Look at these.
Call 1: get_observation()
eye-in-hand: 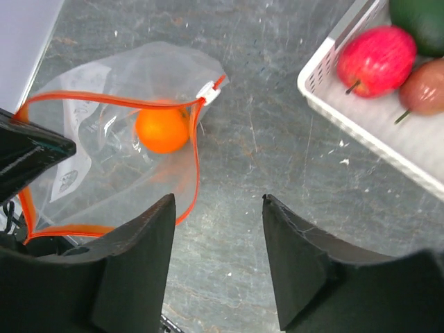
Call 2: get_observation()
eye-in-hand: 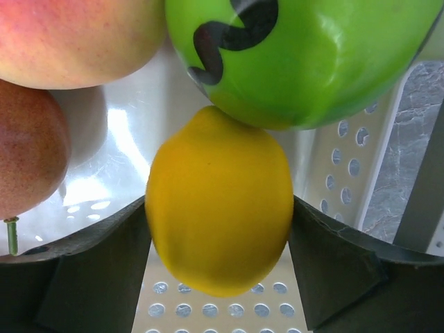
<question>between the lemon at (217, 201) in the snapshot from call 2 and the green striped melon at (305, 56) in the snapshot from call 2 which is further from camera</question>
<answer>the lemon</answer>
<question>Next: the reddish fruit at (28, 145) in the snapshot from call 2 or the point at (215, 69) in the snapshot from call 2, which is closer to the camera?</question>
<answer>the point at (215, 69) in the snapshot from call 2</answer>
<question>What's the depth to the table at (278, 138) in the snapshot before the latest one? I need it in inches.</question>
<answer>15.5 inches</answer>
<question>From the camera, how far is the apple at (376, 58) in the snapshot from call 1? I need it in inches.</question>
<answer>11.4 inches</answer>
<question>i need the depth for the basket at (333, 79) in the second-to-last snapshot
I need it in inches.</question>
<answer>14.6 inches</answer>
